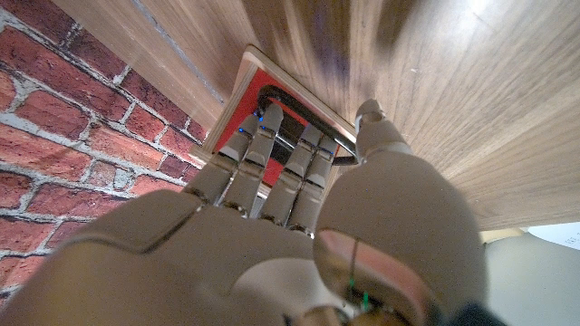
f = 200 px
lens-to-point at (104,184) distance: 47 cm.
farther item, the point at (99,146) vs the point at (529,175): The point at (99,146).
the point at (471,19) vs the point at (265,74) farther: The point at (265,74).
distant one of the point at (109,114), the point at (526,225): The point at (109,114).
